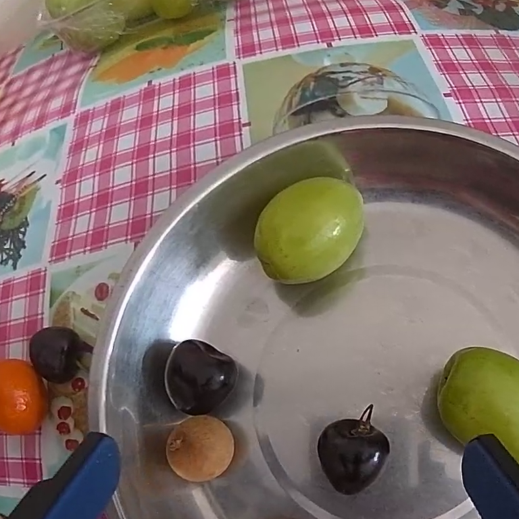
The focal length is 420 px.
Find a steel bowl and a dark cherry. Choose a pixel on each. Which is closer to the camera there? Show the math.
Steel bowl: at (480, 244), depth ≈ 17.2 cm
Dark cherry: at (353, 449), depth ≈ 13.6 cm
Comparison: 13.6 < 17.2
Closer: dark cherry
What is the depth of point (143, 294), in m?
0.16
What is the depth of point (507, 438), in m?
0.12
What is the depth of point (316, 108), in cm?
21.3
